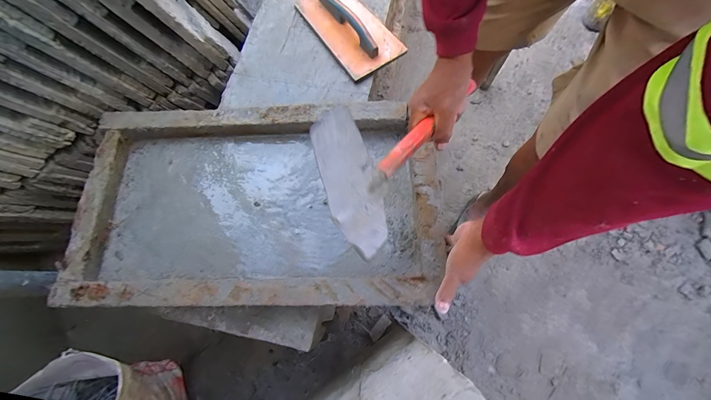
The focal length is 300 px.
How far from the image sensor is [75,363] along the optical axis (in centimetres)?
66.8

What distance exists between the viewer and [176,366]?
890 millimetres

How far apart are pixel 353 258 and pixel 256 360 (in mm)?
611

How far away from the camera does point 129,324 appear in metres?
0.876

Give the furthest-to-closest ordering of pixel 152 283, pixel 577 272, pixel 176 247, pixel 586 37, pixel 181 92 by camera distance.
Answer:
pixel 586 37 > pixel 577 272 > pixel 181 92 > pixel 176 247 > pixel 152 283

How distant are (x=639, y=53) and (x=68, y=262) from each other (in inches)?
38.97

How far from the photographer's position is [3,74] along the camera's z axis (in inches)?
24.15

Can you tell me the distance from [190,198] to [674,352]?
1389 mm

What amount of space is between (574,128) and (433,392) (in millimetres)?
303

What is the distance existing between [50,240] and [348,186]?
3.972 feet

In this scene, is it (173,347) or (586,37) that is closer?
(173,347)

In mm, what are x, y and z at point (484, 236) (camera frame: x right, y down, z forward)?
(188, 53, 436)

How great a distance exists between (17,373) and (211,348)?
554 mm

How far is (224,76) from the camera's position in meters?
0.883

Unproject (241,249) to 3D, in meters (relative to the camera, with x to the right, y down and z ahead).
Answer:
(-0.225, 0.098, 0.593)

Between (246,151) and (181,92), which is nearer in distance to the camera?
(246,151)

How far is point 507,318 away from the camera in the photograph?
0.936 meters

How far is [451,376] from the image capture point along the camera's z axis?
32.4 centimetres

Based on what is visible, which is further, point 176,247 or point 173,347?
point 173,347

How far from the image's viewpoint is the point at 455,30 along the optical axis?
40.0 centimetres

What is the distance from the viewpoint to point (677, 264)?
0.974 metres

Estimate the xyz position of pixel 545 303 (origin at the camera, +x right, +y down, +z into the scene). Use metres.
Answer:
(0.595, 0.322, 0.938)

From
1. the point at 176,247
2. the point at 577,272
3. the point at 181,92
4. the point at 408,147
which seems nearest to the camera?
the point at 408,147
